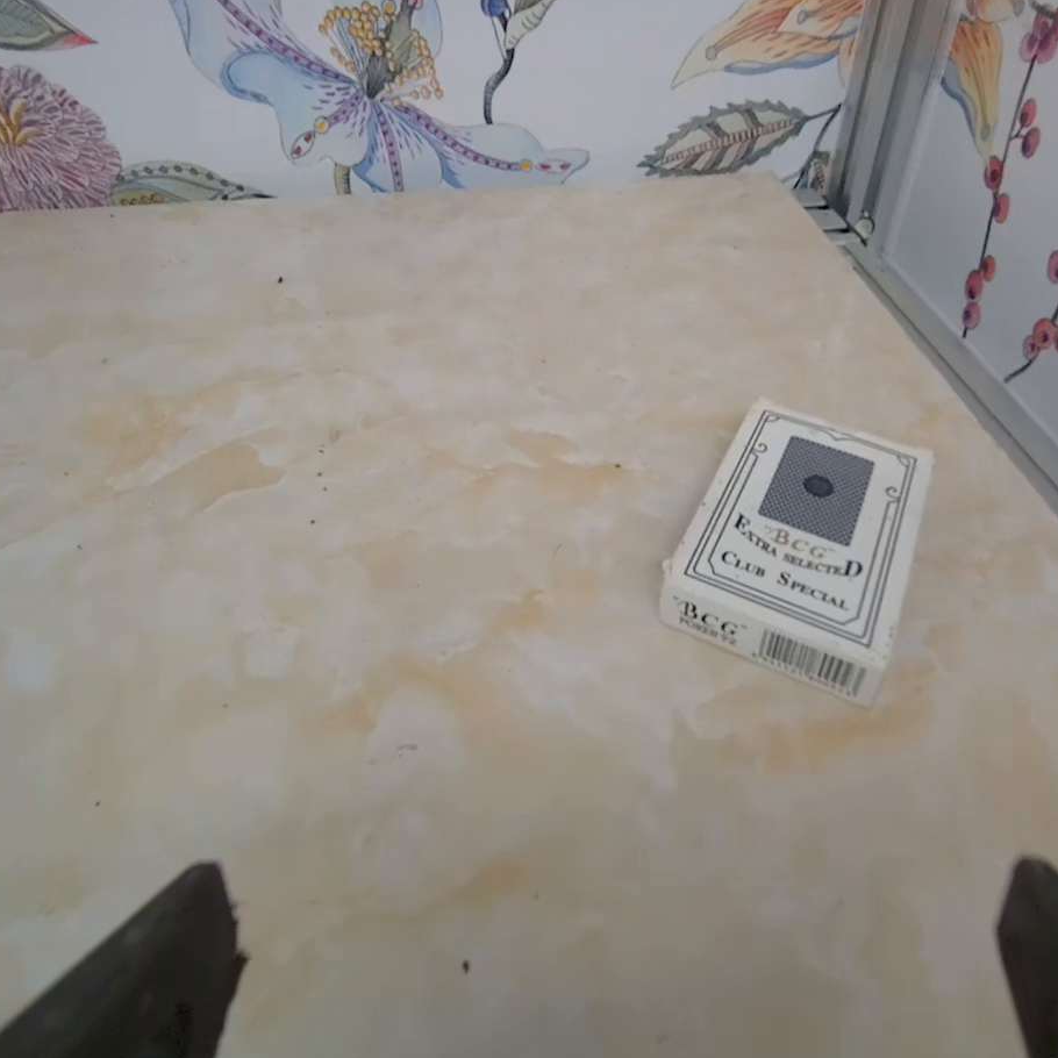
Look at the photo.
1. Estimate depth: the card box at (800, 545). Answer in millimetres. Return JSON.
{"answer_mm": 238}
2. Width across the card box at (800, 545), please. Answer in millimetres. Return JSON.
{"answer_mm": 66}
